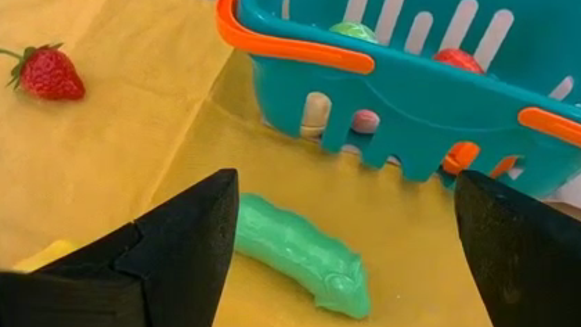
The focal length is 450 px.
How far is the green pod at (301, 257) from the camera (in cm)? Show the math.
Real size ≈ 2.6 cm
Opposite edges: (289, 277), (319, 231)
Size in pixels = sqrt((319 - 289)^2 + (277 - 231)^2) = 55 px
Depth = focal length * real size / size in pixels = 450 * 2.6 / 55 = 21.3 cm
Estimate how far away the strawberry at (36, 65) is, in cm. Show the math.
Real size ≈ 3.0 cm
Opposite edges: (35, 47), (38, 97)
Size in pixels = sqrt((38 - 35)^2 + (97 - 47)^2) = 50 px
Depth = focal length * real size / size in pixels = 450 * 3.0 / 50 = 27.0 cm
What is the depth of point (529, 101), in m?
0.19
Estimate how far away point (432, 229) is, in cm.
25.1
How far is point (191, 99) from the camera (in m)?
0.29
